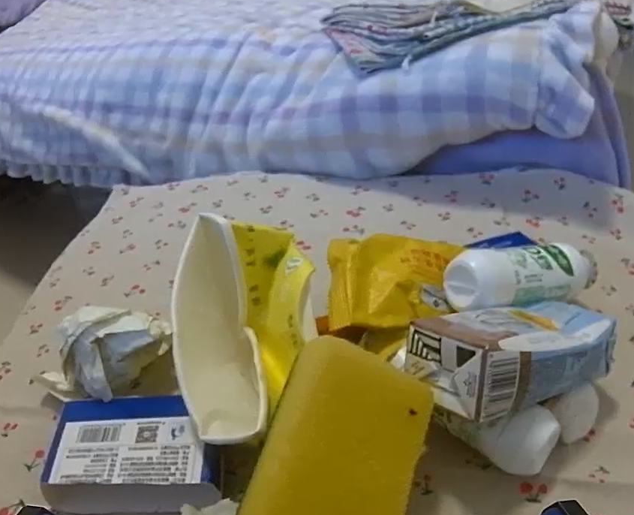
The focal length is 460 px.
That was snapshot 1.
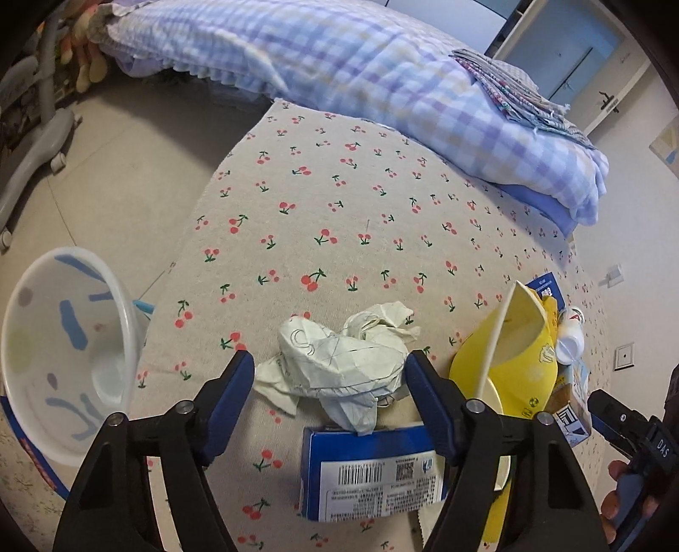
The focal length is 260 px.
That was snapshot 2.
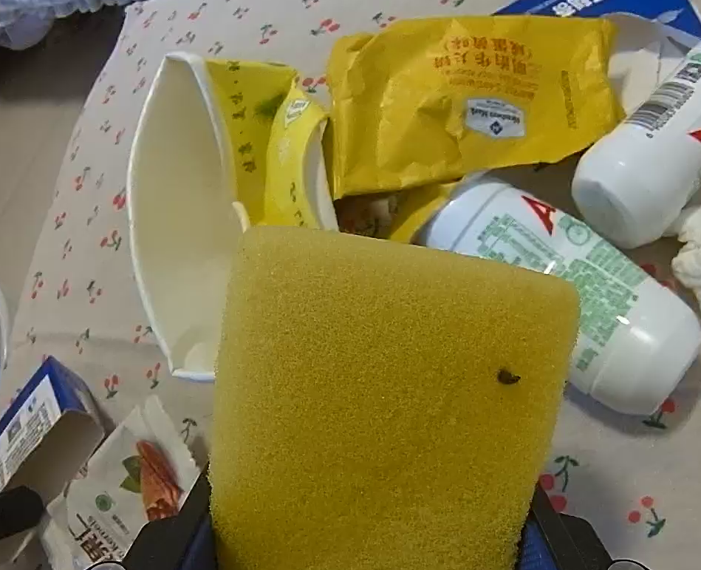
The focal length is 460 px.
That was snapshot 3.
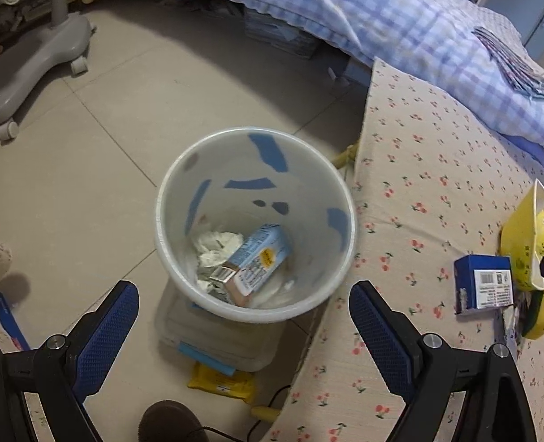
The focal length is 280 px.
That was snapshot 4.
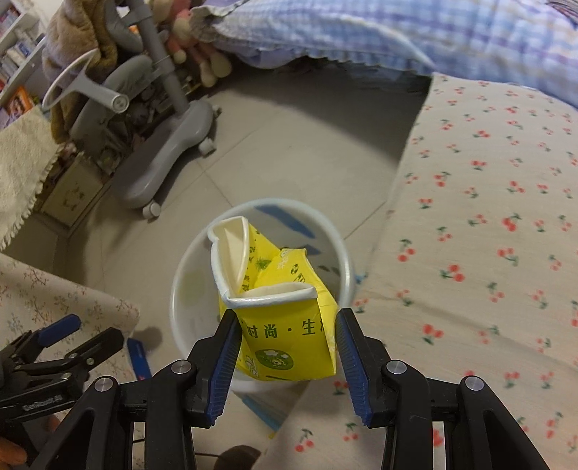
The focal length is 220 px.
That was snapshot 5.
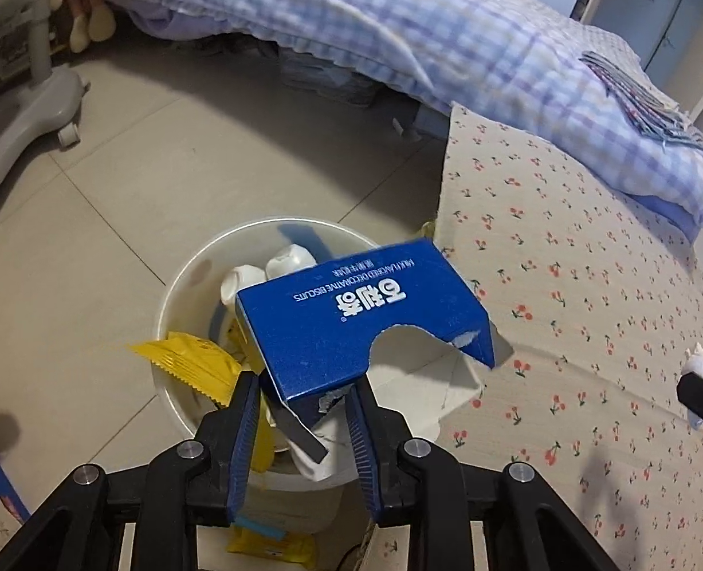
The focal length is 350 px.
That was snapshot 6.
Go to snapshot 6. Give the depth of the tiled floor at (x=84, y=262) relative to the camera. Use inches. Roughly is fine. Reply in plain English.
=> Somewhere near 20 inches.
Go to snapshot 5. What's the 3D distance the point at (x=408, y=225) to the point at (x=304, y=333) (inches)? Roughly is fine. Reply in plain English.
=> Close to 6 inches.
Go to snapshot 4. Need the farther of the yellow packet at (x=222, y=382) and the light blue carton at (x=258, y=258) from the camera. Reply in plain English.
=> The yellow packet is further away.
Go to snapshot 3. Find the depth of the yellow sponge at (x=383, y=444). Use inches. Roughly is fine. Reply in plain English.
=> The depth is 3 inches.
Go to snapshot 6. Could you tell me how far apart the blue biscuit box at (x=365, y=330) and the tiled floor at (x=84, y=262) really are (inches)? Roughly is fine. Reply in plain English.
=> Somewhere around 24 inches.
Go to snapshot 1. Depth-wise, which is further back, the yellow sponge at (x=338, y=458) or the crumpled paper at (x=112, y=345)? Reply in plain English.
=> the crumpled paper
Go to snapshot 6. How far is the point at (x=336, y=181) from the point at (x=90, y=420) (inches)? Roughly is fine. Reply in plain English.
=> That's roughly 25 inches.
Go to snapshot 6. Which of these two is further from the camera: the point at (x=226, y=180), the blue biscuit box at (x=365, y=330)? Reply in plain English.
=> It would be the point at (x=226, y=180).
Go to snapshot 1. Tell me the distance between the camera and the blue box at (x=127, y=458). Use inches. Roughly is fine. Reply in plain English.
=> It's 9 inches away.
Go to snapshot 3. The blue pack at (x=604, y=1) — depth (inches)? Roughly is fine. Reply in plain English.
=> Somewhere near 7 inches.
